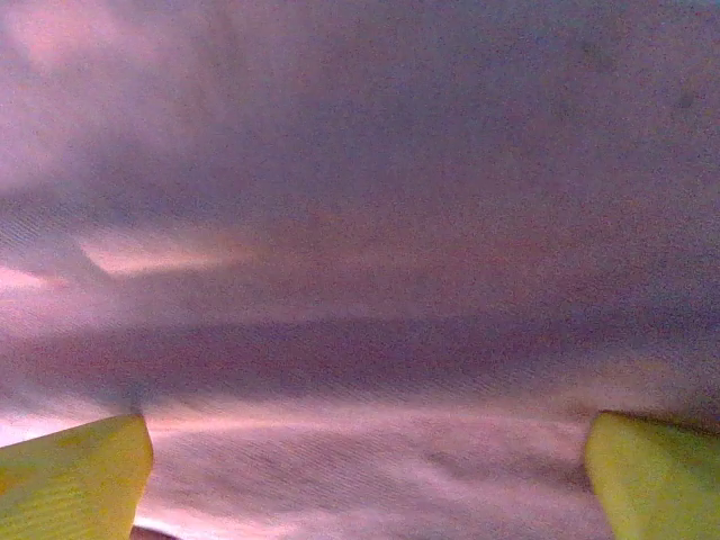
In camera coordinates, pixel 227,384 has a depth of 0.087 metres.
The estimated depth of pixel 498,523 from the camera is 0.097 metres.
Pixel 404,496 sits 0.100 metres from the camera.
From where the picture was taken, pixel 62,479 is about 0.069 metres away.
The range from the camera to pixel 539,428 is 0.087 metres.
